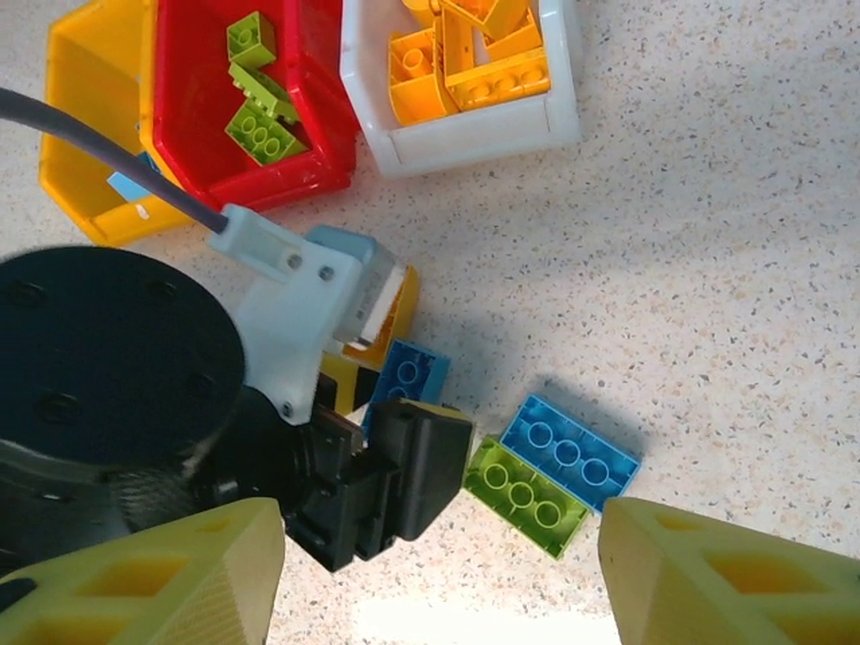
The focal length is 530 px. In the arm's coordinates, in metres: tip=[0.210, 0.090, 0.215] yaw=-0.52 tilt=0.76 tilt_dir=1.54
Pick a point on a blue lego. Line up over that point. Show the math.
Blue lego: pixel (595, 470)
Where the gripper would land: (591, 463)
Error right in the image ≈ 0.002 m
Error up in the image ≈ -0.003 m
Image right, in the arm's axes = (cos(yaw), sin(yaw)) = (cos(-0.52), sin(-0.52)) = (0.868, -0.497)
Image up, in the arm's axes = (-sin(yaw), cos(yaw)) = (0.497, 0.868)
Move = error right × image right + error up × image up = 0.002 × (0.868, -0.497) + (-0.003) × (0.497, 0.868) = (0.000, -0.004) m
Target = tip + move = (0.210, 0.090) + (0.000, -0.004) = (0.210, 0.086) m
Distance to move = √(0.000² + (-0.004)²) = 0.004 m
Lined up before the move (within 0.02 m)? 0.004 < 0.02, so yes
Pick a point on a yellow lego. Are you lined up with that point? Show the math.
Yellow lego: pixel (417, 79)
Where the gripper would land: (591, 463)
Error right in the image ≈ -0.080 m
Error up in the image ≈ 0.217 m
Image right, in the arm's axes = (cos(yaw), sin(yaw)) = (cos(-0.52), sin(-0.52)) = (0.868, -0.497)
Image up, in the arm's axes = (-sin(yaw), cos(yaw)) = (0.497, 0.868)
Move = error right × image right + error up × image up = -0.080 × (0.868, -0.497) + 0.217 × (0.497, 0.868) = (0.038, 0.228) m
Target = tip + move = (0.210, 0.090) + (0.038, 0.228) = (0.248, 0.318) m
Distance to move = √(0.038² + 0.228²) = 0.231 m
Lined up (within 0.02 m)? 0.231 ≥ 0.02, so no
